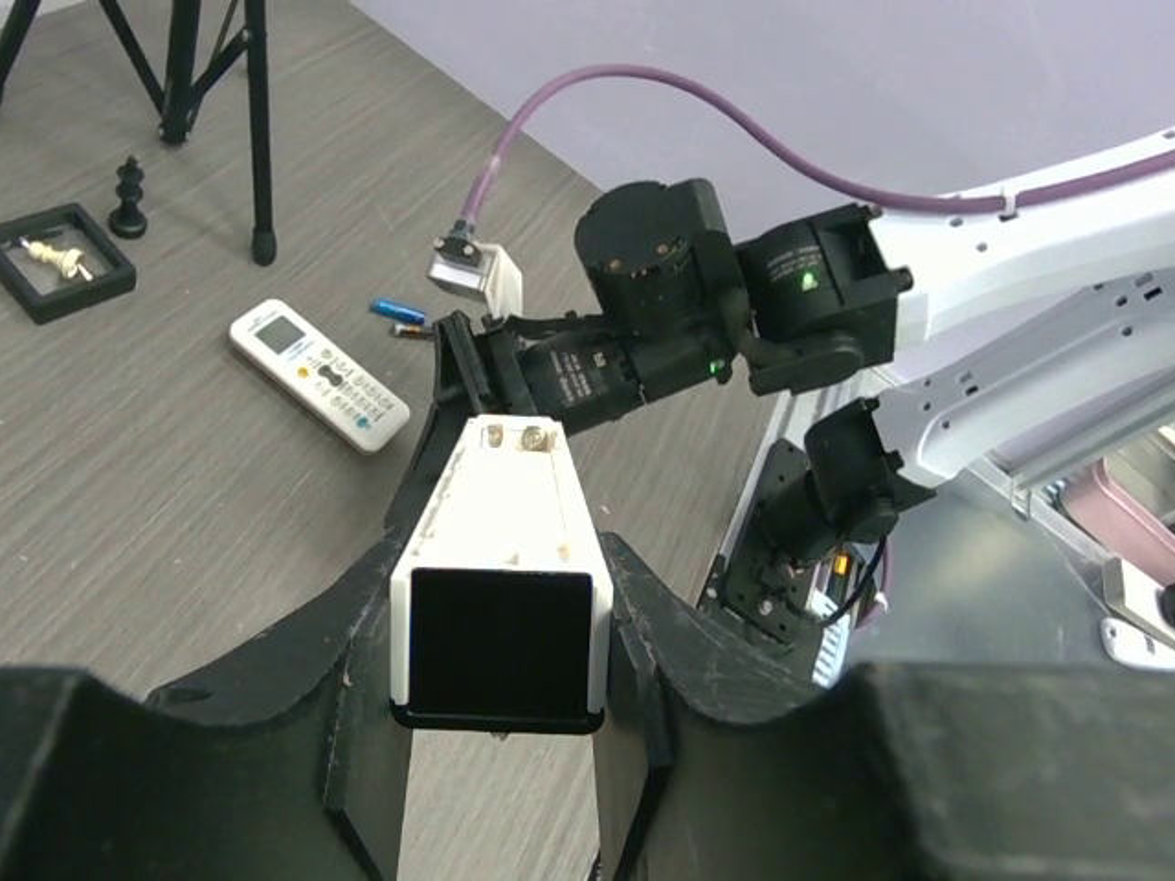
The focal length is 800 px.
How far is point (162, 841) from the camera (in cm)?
4.7
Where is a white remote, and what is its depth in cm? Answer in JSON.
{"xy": [342, 393], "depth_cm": 54.5}
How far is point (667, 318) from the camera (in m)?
0.396
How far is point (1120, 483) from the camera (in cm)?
93.6
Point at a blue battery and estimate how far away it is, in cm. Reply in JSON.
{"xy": [384, 307], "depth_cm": 62.5}
